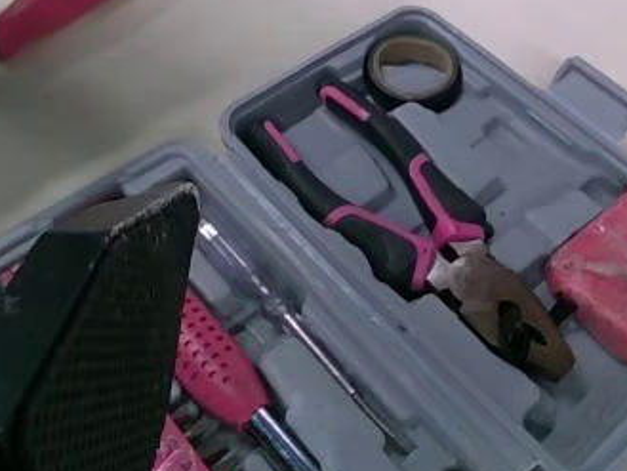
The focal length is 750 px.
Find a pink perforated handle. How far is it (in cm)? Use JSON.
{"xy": [218, 372], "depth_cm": 24.2}
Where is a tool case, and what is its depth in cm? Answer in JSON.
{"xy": [538, 155], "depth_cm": 31.1}
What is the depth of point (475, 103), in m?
0.330
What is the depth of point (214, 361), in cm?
24.4
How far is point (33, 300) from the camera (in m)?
0.066
